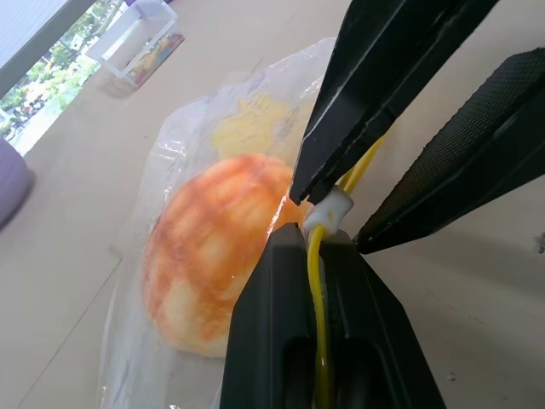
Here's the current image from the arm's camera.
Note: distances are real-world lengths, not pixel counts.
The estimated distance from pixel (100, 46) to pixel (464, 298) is 42.8 centimetres.
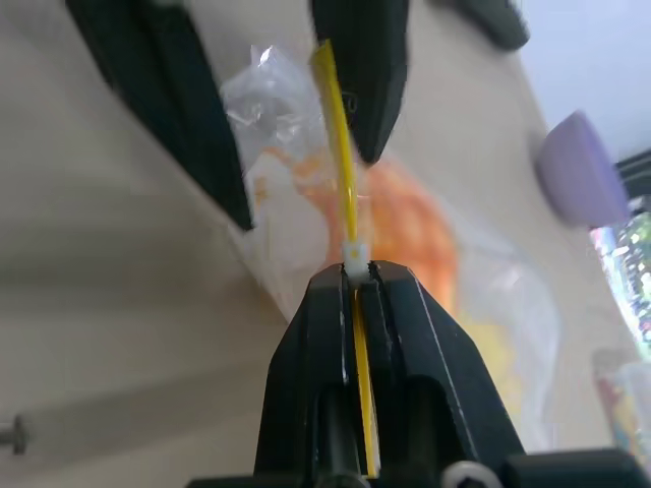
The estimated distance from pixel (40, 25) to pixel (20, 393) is 8.3 centimetres.
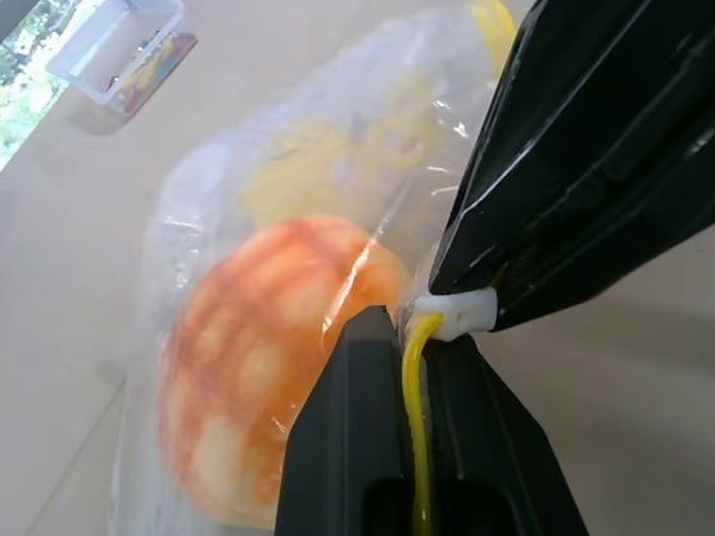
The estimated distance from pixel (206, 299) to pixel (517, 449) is 9.5 centimetres.
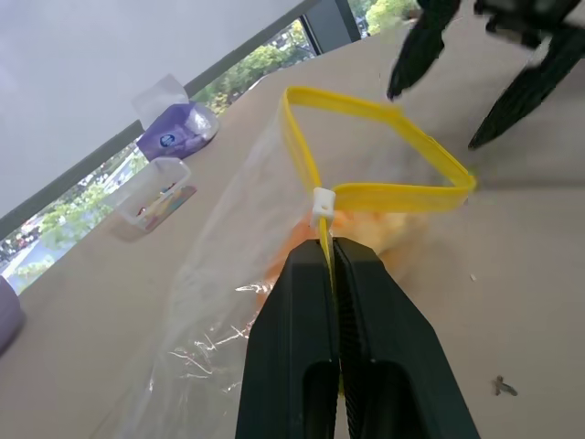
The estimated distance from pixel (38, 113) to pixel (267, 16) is 54.8 centimetres.
